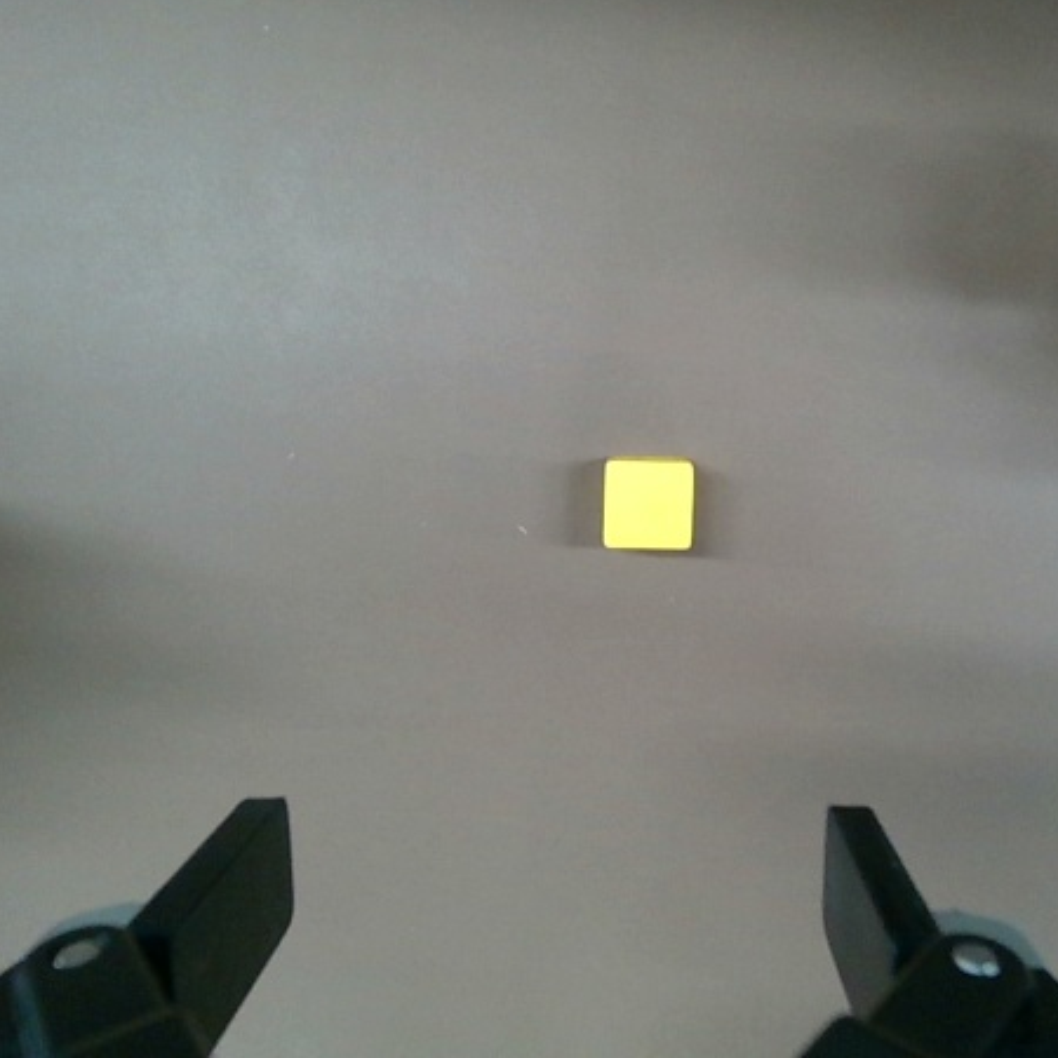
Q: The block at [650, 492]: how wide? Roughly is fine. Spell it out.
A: five centimetres
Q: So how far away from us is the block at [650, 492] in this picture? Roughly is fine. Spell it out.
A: fifty-one centimetres
